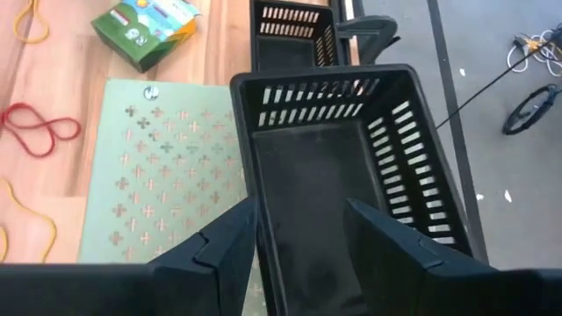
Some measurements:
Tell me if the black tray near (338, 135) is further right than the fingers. Yes.
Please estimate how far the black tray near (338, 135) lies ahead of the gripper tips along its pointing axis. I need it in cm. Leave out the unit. 10.9
